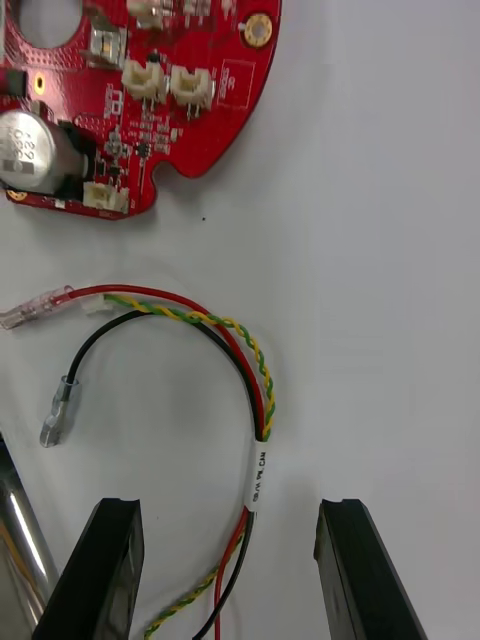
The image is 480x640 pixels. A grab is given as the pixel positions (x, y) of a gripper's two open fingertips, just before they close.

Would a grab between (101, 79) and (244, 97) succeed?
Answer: Yes

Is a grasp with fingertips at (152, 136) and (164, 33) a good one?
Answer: Yes

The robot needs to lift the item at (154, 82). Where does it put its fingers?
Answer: [[166, 154], [177, 14]]

